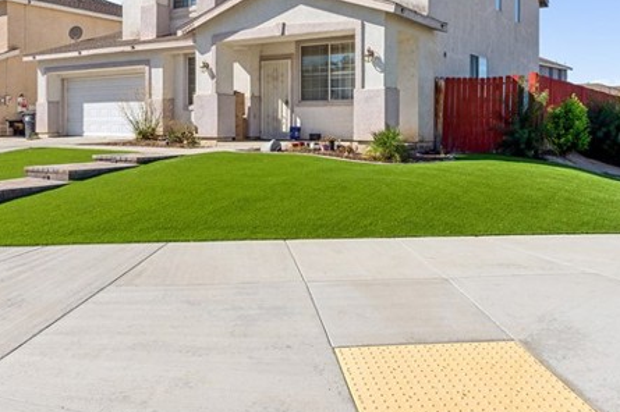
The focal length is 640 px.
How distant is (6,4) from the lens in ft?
86.1

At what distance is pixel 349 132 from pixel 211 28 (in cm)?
496

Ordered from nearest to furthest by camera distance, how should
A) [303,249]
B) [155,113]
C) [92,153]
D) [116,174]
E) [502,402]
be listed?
[502,402] < [303,249] < [116,174] < [92,153] < [155,113]

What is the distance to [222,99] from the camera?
57.2ft

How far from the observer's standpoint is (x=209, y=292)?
5733 mm

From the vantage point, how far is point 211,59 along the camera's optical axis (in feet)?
57.9

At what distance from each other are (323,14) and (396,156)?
14.4 ft

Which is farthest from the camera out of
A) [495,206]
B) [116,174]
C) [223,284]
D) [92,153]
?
[92,153]

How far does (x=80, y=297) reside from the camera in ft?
18.3

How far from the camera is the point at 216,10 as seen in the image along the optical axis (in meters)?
17.0

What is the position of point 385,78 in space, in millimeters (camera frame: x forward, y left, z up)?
(15059, -1811, 3119)

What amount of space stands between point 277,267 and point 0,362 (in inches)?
116

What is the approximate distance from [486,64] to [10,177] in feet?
50.1

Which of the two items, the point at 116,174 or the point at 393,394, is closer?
the point at 393,394

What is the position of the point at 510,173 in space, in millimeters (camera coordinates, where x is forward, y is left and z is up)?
(12272, -3850, 686)

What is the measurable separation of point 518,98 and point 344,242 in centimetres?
1122

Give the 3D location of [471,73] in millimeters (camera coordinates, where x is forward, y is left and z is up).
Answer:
(19895, -5138, 4297)

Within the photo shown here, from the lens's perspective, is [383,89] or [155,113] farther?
[155,113]

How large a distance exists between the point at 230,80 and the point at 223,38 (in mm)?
1202

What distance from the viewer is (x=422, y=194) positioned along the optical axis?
9855mm

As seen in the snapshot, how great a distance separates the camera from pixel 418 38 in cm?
1633

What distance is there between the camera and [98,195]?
32.1 feet
